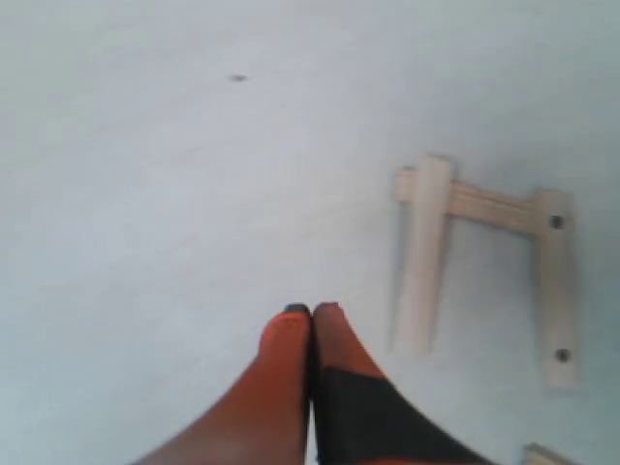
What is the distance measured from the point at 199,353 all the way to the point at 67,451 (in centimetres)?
6.9

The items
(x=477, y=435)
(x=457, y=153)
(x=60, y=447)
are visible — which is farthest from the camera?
(x=457, y=153)

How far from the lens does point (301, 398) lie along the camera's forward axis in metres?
0.077

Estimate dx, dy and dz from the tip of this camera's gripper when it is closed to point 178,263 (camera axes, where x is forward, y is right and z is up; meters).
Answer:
(0.116, -0.066, 0.006)

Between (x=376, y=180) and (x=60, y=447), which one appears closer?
(x=60, y=447)

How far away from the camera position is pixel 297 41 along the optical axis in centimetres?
26.9

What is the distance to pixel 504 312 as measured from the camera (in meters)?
0.269

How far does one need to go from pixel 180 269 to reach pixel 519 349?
0.619 feet

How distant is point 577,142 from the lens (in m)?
0.301

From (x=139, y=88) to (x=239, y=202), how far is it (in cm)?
7.7

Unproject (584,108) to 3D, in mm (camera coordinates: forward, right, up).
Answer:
(307, 176, 66)

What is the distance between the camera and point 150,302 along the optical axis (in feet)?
0.757

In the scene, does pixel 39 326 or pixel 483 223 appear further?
pixel 483 223

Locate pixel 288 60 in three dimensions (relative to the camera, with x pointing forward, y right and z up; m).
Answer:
(0.266, -0.011, 0.084)

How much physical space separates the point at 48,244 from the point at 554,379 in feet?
0.895

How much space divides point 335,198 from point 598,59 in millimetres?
207

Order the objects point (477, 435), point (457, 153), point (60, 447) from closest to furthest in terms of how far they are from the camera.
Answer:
point (60, 447) → point (477, 435) → point (457, 153)

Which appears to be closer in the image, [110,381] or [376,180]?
[110,381]

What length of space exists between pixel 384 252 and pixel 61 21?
203 mm

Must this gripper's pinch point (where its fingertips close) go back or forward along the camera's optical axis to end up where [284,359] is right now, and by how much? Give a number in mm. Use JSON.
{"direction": "back", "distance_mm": 32}

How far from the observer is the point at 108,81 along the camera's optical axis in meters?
0.242

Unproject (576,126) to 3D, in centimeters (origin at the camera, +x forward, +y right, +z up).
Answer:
(30.3, 16.9, 5.3)

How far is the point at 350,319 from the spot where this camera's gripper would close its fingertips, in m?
0.134

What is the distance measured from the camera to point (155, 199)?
0.238 m

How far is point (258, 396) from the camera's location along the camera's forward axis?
7.6cm

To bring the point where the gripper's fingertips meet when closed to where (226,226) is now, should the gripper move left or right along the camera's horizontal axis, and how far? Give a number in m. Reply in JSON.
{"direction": "left", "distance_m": 0.044}

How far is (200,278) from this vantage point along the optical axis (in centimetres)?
23.7
